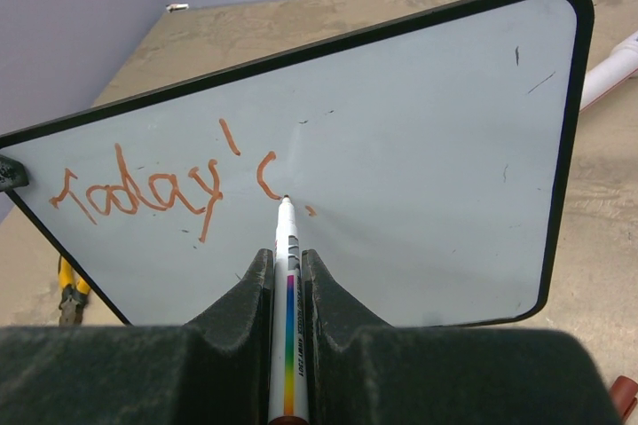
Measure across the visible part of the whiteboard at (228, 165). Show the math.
Real size ≈ 28.2 cm
Endpoints: (27, 169), (569, 160)
Size in pixels = √((569 - 27)² + (169 - 160)²) = 542 px
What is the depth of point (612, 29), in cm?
38.7
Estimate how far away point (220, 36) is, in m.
0.63
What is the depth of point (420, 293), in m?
0.25
